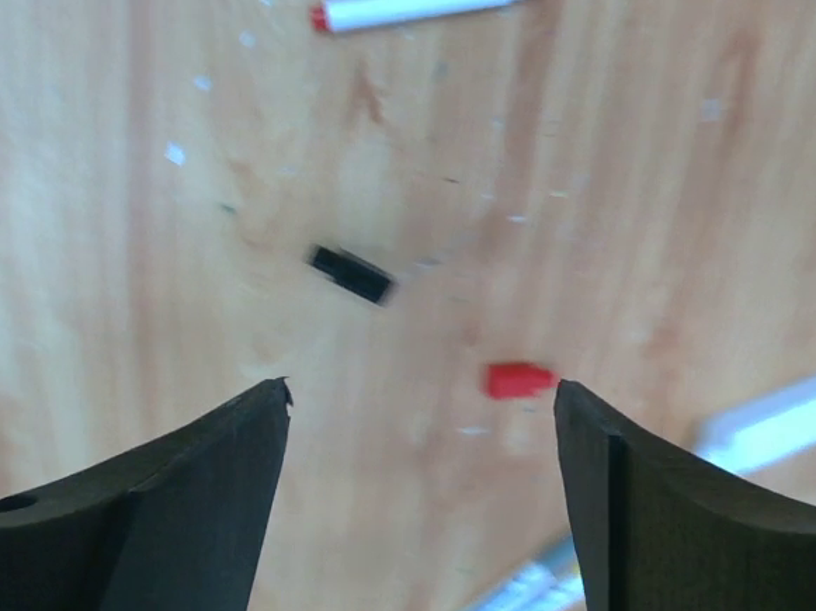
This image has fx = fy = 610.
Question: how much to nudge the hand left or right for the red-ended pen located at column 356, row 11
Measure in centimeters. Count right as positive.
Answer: -2.4

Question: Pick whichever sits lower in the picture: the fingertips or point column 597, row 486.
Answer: point column 597, row 486

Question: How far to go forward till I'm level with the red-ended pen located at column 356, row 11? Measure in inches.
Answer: 5.0

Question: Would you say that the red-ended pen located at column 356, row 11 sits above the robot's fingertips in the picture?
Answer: yes

